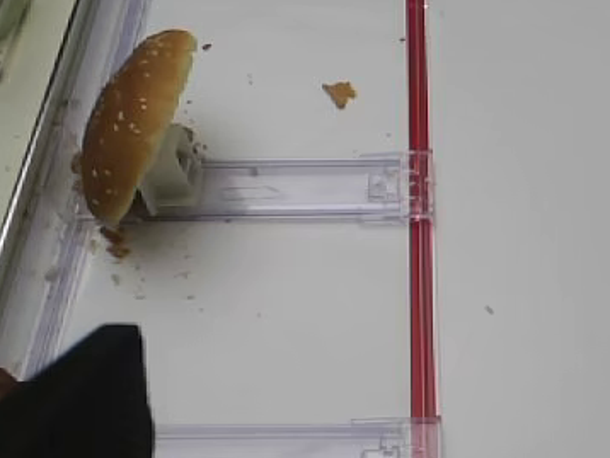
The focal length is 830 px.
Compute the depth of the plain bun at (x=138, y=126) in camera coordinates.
0.342 meters.

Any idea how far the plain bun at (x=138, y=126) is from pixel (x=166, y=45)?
0.042 meters.

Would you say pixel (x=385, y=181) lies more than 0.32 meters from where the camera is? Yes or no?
Yes.

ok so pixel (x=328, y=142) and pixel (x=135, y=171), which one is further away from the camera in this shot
Pixel (x=328, y=142).

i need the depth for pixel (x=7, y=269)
0.405 meters.

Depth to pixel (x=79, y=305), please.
0.392 meters.

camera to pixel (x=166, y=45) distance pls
0.359 meters.

